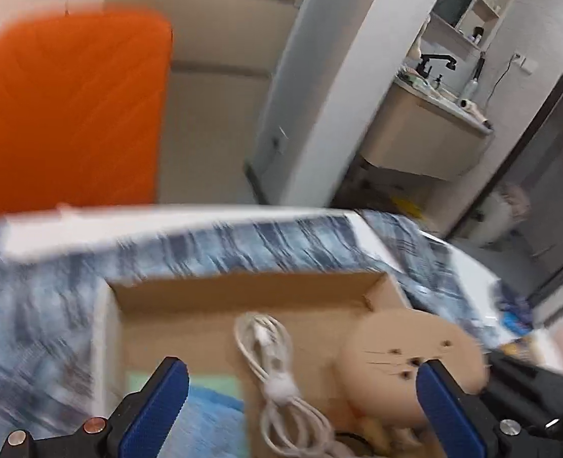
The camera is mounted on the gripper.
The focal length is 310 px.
[request] Which is further into the scene, point (37, 206) or point (377, 332)?
[reply] point (37, 206)
[request] does point (298, 119) exceed 200 cm in distance from the camera
Answer yes or no.
[reply] No.
[request] Determine whether point (403, 94) or point (153, 281) is closer to the camera.
[reply] point (153, 281)
[request] Depth-wise, point (113, 259) or point (185, 345): which comes first?
[reply] point (185, 345)
[request] how far apart point (37, 206) and point (403, 94)
Use cm. Just the number.
[reply] 128.3
